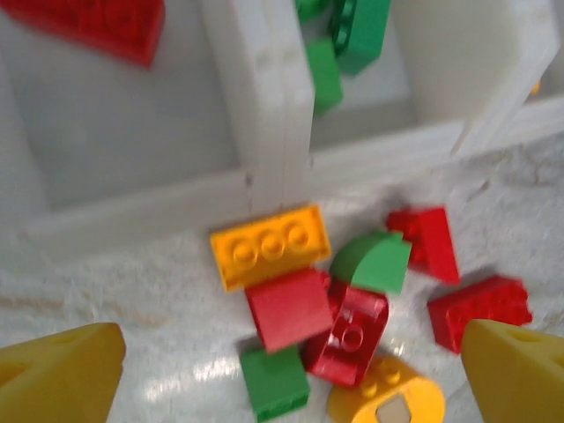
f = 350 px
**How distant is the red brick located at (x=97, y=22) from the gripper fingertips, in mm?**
Roughly 166 millimetres.

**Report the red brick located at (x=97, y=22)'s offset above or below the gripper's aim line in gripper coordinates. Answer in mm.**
Up by 83 millimetres.

